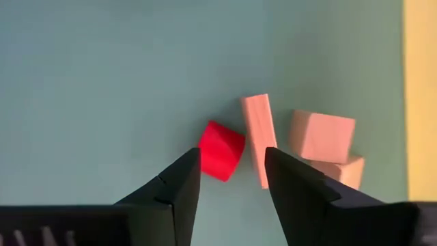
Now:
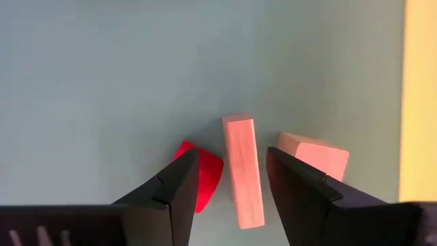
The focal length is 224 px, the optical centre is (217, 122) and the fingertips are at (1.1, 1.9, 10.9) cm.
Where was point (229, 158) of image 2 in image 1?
[249, 132]
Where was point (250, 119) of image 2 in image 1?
[265, 97]
